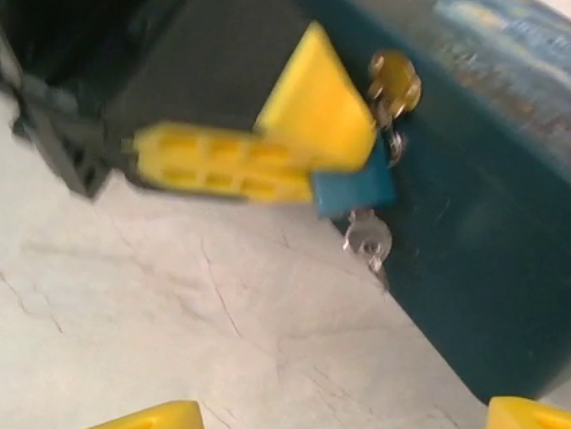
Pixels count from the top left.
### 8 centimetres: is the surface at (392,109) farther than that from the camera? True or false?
true

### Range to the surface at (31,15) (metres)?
approximately 0.131 metres

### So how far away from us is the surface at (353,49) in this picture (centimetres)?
approximately 16.2 centimetres

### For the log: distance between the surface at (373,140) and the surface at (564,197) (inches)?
approximately 2.3 inches

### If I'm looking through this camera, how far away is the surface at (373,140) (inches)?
approximately 6.2 inches

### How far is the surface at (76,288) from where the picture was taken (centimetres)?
approximately 27.1 centimetres

